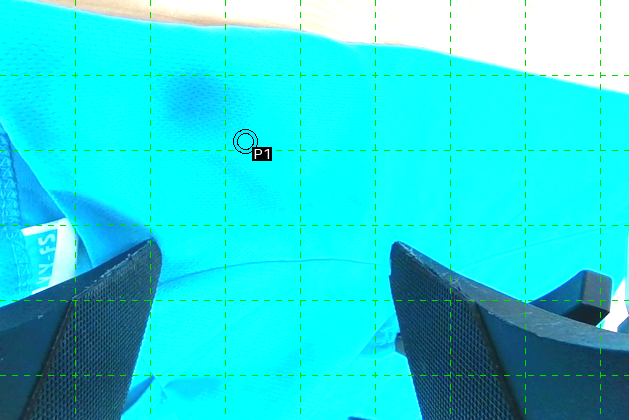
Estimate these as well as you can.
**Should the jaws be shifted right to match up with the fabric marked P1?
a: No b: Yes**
a: No

